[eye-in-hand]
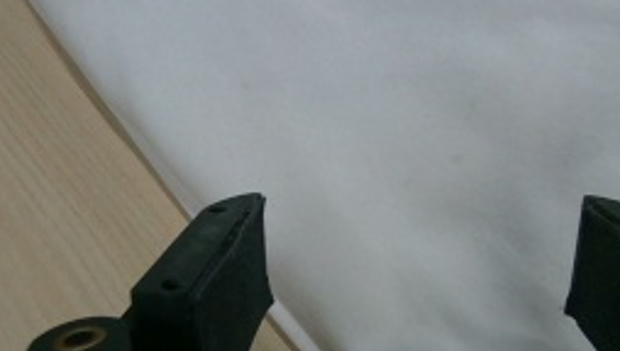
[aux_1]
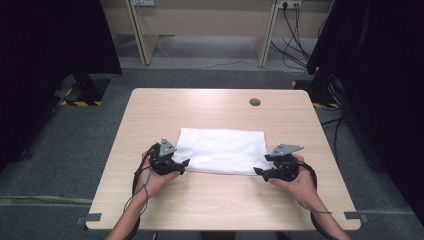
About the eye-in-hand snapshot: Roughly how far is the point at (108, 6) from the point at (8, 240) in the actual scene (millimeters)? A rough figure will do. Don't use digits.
eighty-five millimetres

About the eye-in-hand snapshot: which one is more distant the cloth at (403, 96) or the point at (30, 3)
the point at (30, 3)

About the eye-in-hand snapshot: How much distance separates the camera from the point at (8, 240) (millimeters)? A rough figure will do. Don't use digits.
one hundred forty-five millimetres

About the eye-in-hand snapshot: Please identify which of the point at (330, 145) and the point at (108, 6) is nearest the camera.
the point at (330, 145)

